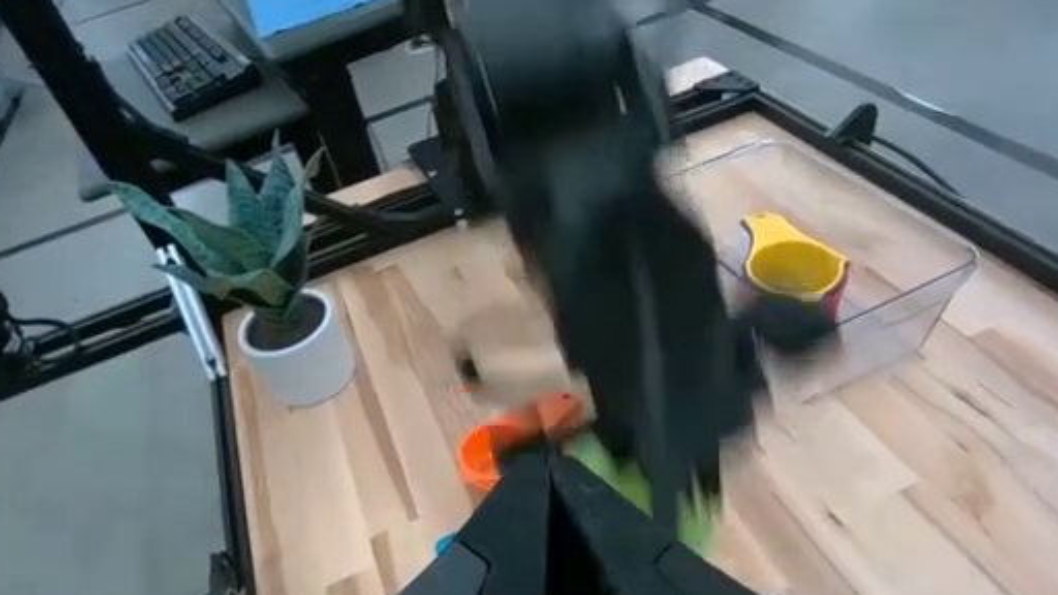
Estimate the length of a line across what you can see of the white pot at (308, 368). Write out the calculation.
Actual size ~ 8.9 cm
Edge pixels: (259, 371), (344, 328)
Apparent size = sqrt((344 - 259)**2 + (371 - 328)**2) = 95 px
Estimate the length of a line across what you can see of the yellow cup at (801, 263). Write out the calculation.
Actual size ~ 8.1 cm
Edge pixels: (751, 245), (847, 280)
Apparent size = sqrt((847 - 751)**2 + (280 - 245)**2) = 102 px
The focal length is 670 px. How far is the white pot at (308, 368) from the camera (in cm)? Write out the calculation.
Distance = focal length * actual size / apparent size = 670 * 8.9 / 95 = 62.8 cm
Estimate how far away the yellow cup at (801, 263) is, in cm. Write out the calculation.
Distance = focal length * actual size / apparent size = 670 * 8.1 / 102 = 53.2 cm
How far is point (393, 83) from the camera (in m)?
3.105
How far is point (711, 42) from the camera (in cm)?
299.8
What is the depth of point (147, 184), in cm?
65.6
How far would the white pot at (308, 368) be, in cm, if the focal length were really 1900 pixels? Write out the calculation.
Distance = focal length * actual size / apparent size = 1900 * 8.9 / 95 = 178.0 cm
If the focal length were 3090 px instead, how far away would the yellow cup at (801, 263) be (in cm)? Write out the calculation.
Distance = focal length * actual size / apparent size = 3090 * 8.1 / 102 = 245.4 cm
